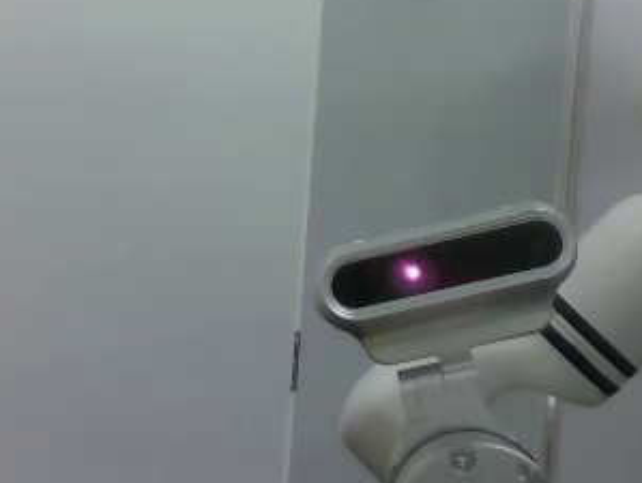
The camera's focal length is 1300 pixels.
[INFO] measured depth of the surface at (x=243, y=308): 0.982 metres.
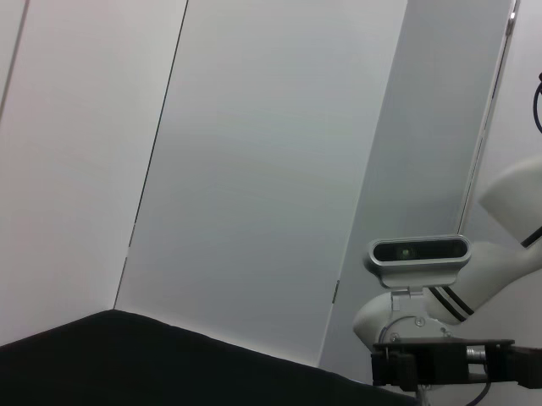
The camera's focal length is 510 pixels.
[INFO] measured depth of the surface at (x=327, y=101): 0.984 metres.
